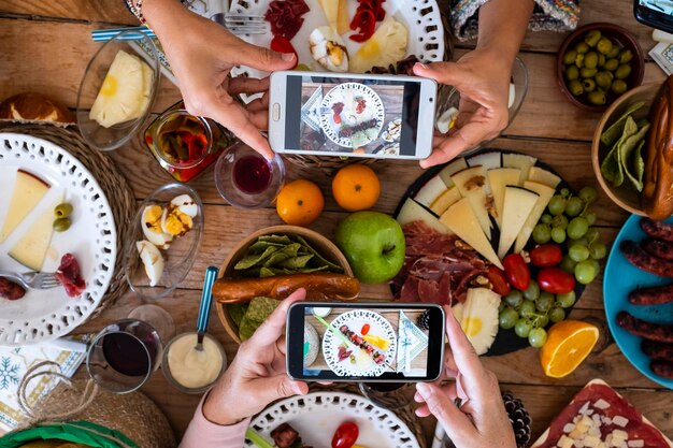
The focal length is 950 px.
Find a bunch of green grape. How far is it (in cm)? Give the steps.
Position in the image: (573, 233)
Edges: (561, 190), (589, 283)
Size in the image = sqrt((589 - 561)^2 + (283 - 190)^2) = 97 px
Actual size: about 11.4 cm
Depth = focal length * actual size / size in the image = 950 * 11.4 / 97 = 111.6 cm
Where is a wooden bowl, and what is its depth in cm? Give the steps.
Position in the image: (275, 230)
Edges: (215, 302), (321, 235)
Size in the image = sqrt((321 - 215)^2 + (302 - 235)^2) = 125 px
Actual size: about 14.2 cm
Depth = focal length * actual size / size in the image = 950 * 14.2 / 125 = 107.9 cm
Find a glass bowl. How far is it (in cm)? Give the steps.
Position in the image: (97, 82)
Edges: (95, 147), (134, 31)
Size in the image = sqrt((134 - 95)^2 + (147 - 31)^2) = 122 px
Actual size: about 14.1 cm
Depth = focal length * actual size / size in the image = 950 * 14.1 / 122 = 109.8 cm
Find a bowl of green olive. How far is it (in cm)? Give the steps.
Position in the image: (599, 66)
Edges: (564, 94), (633, 37)
Size in the image = sqrt((633 - 564)^2 + (94 - 37)^2) = 89 px
Actual size: about 10.5 cm
Depth = focal length * actual size / size in the image = 950 * 10.5 / 89 = 112.1 cm
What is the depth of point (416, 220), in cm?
113.5
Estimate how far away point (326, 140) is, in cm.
97.9
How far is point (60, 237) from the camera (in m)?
1.104
